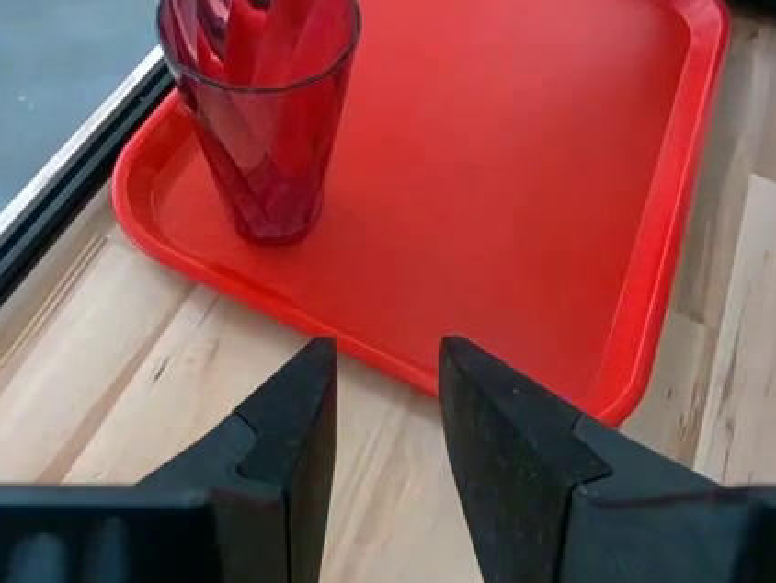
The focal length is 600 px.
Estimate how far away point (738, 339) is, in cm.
38.0
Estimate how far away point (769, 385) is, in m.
0.367
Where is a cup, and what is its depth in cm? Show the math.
Location: (256, 11)
Edge pixels: (195, 122), (352, 61)
Size in pixels = √((352 − 195)² + (122 − 61)²) = 168 px
Physical size ≈ 7.9 cm
Depth = focal length × physical size / size in pixels = 600 × 7.9 / 168 = 28.2 cm
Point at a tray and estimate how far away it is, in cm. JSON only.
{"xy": [493, 238], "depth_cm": 40.3}
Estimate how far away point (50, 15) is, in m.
1.645
